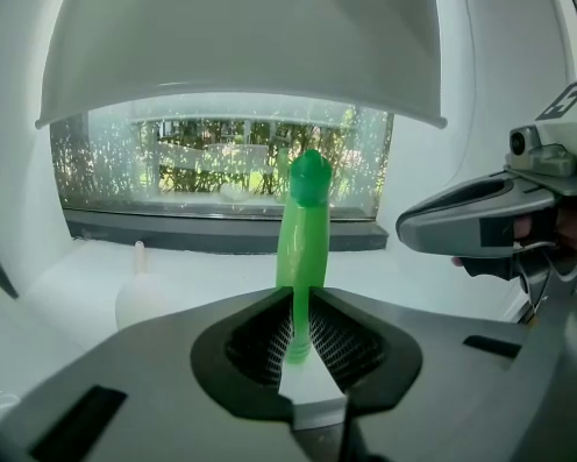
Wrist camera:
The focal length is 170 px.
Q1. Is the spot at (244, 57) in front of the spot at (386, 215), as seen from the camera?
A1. yes

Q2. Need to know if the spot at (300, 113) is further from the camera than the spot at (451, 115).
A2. yes

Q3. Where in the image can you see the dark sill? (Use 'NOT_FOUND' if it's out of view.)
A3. (225, 236)

